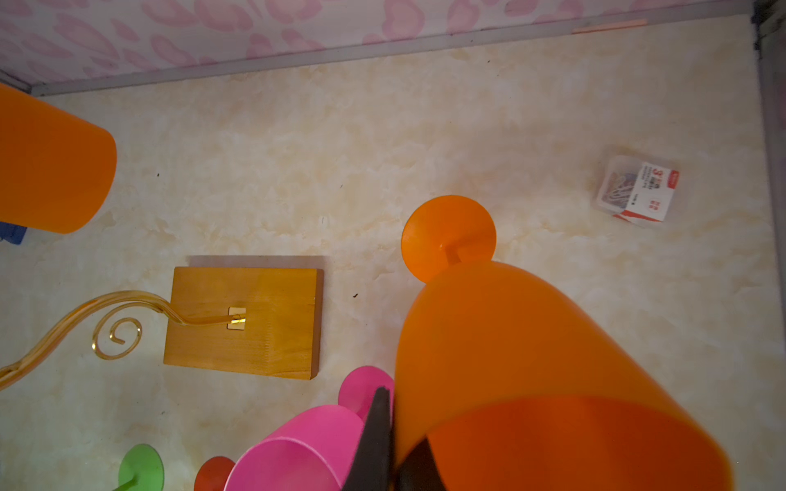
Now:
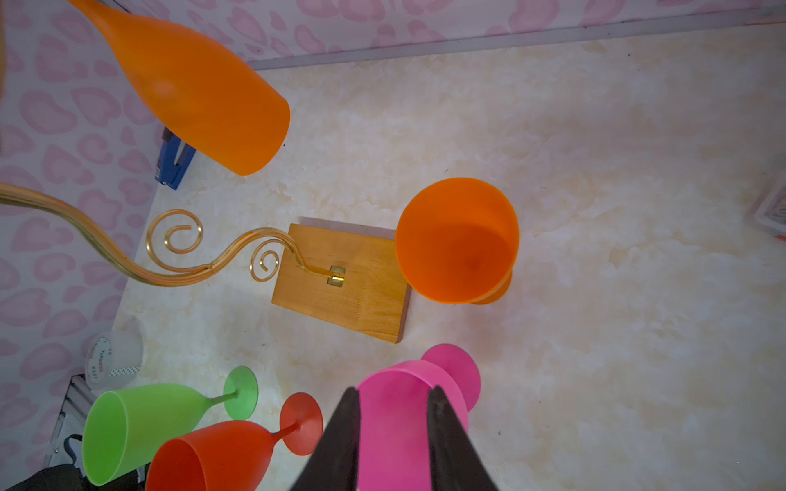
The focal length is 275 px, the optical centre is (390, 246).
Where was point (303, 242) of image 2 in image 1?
[192, 286]
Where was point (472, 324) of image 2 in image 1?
[385, 340]
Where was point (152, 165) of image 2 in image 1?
out of view
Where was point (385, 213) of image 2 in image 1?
[283, 239]
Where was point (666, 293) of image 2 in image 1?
[543, 278]
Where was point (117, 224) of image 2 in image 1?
out of view
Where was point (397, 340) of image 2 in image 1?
[311, 375]
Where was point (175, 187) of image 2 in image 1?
[17, 241]
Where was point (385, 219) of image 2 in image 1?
[285, 246]
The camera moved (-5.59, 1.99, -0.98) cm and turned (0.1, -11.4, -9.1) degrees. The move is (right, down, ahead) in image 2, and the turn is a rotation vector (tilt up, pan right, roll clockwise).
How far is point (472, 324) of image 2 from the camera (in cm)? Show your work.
Match in image 1: (385, 340)
Lens distortion: small
Corrected for the turn = (385, 340) rotated by (-0.1, 11.4, 9.1) degrees = (425, 344)
Disparity in x = 425 - 472 = -47 px
Pixels from centre = 425 - 390 = 35 px
Depth = (focal length * move right - pixels from centre * move ahead) / disparity = (275 * (-5.59) - 35 * (-0.98)) / (-47) = (-1537.25 - (-34.3)) / (-47) = -1502.95 / (-47) = 32.0 cm
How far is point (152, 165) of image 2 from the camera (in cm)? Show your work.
Match in image 1: out of view, so can't triangulate
Depth ~ 68.4 cm
